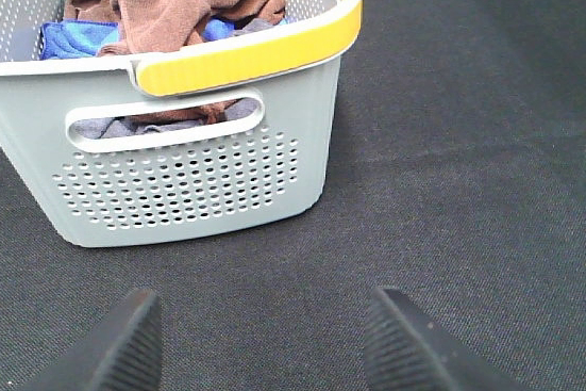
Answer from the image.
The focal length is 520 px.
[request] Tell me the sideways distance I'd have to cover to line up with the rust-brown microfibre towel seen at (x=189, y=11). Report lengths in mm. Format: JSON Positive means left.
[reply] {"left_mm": 54}
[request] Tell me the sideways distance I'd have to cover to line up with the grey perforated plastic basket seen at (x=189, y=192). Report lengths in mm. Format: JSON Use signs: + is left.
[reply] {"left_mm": 48}
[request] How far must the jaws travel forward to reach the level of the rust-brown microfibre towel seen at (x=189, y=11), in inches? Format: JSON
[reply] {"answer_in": 14.1}
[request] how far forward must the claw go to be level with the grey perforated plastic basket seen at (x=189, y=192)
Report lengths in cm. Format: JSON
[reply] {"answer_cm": 25.5}
